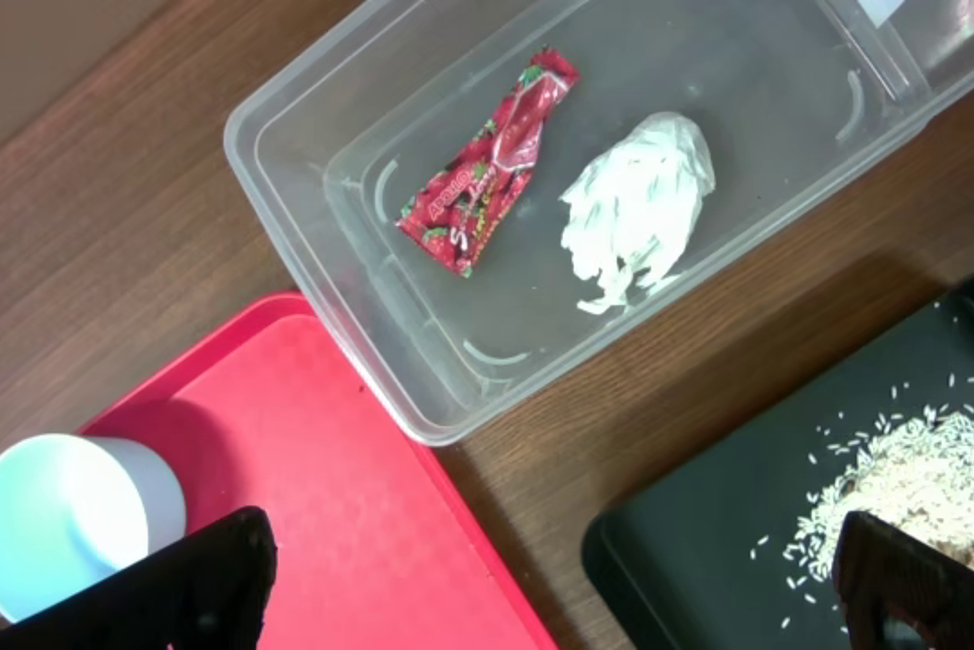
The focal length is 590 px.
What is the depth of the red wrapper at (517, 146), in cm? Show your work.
Physical span ≈ 13.5 cm
Edges: (426, 253), (577, 76)
Span in pixels = √((577 − 426)² + (253 − 76)²) = 233 px
Depth = focal length × physical span ÷ span in pixels = 590 × 13.5 ÷ 233 = 34.2 cm
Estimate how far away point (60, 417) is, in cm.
39.4
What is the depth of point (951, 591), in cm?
6.8
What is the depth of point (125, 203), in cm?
38.9
